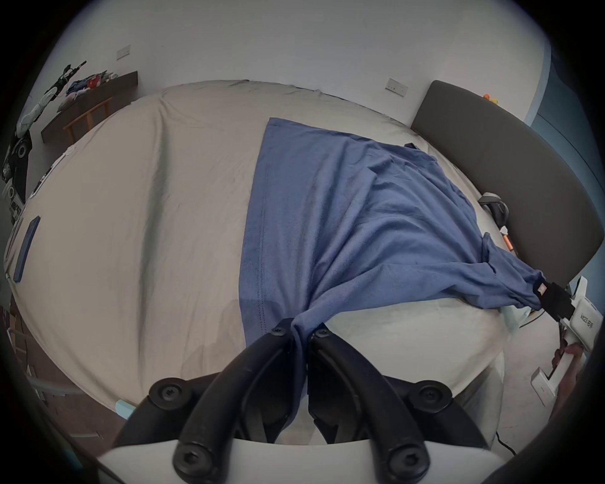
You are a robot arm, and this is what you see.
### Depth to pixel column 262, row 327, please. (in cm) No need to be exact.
13 cm, roughly.

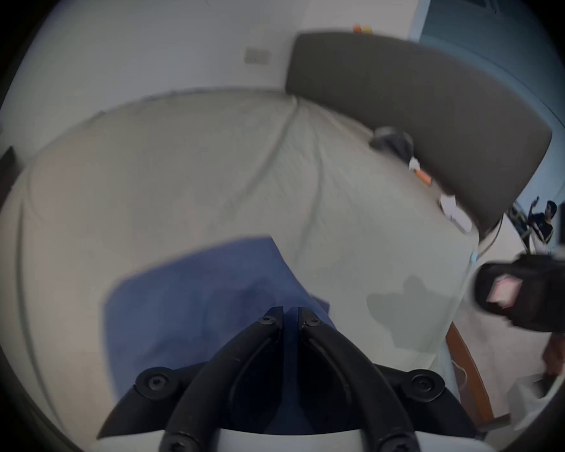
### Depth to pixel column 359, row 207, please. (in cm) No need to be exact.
29 cm, roughly.

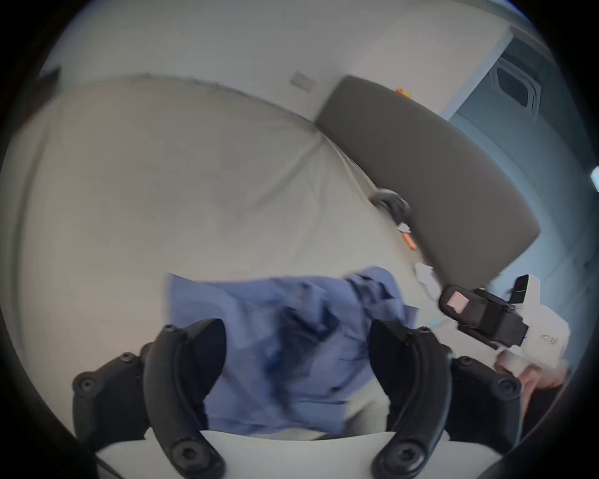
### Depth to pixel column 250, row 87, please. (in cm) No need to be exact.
87 cm, roughly.

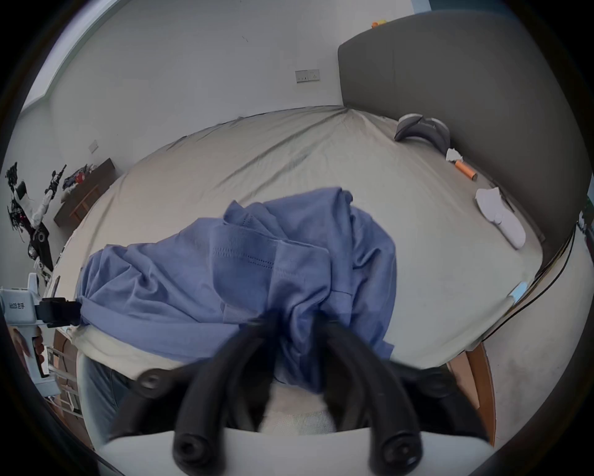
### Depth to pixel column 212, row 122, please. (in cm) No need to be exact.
108 cm, roughly.

